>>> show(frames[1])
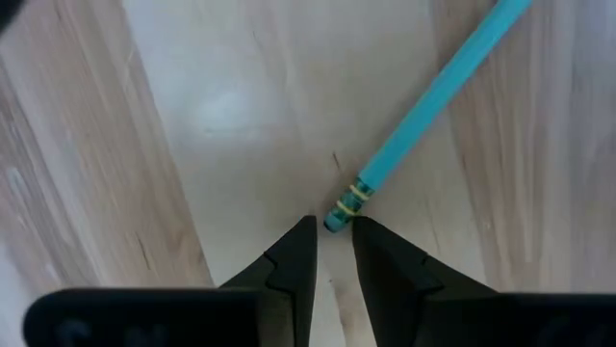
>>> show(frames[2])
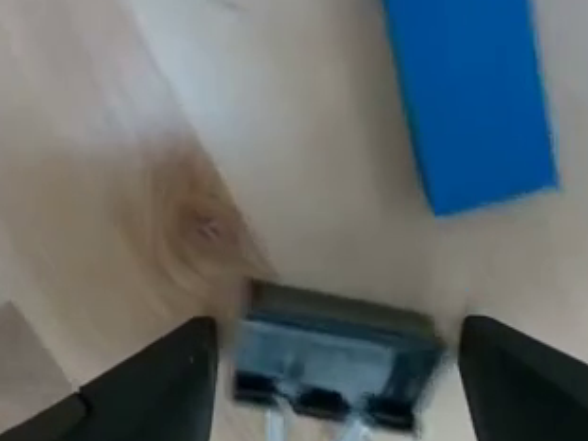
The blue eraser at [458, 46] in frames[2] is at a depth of 9 centimeters.
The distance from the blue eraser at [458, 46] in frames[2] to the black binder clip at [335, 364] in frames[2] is 6 centimeters.
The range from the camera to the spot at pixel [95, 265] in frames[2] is 11 centimeters.
